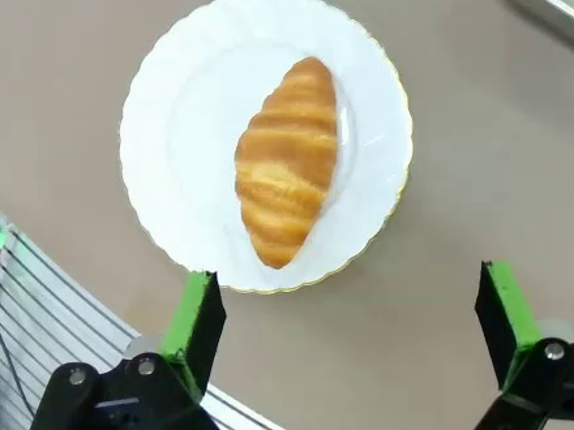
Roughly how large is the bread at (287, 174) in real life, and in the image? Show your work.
True size: about 13.2 cm
Edge pixels: (287, 73), (287, 263)
Apparent size = 263 - 73 = 190 px
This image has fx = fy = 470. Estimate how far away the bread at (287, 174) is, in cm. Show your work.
Depth = focal length * true size / apparent size = 470 * 13.2 / 190 = 32.7 cm
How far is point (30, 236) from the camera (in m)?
0.38
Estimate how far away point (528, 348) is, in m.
0.09
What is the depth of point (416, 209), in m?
0.34
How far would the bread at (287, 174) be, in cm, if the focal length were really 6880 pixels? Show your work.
Depth = focal length * true size / apparent size = 6880 * 13.2 / 190 = 478.0 cm
